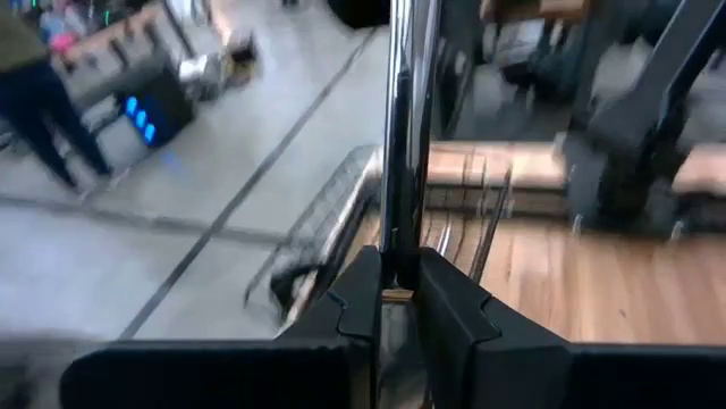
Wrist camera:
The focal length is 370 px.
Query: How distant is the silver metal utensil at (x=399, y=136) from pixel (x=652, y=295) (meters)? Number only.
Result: 0.472
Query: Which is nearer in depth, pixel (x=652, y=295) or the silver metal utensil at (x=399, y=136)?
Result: silver metal utensil at (x=399, y=136)
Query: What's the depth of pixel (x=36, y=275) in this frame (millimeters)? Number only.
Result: 2122
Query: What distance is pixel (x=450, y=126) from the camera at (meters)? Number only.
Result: 2.022
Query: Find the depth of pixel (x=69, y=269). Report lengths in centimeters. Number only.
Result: 208.9
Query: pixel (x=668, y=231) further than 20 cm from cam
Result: yes
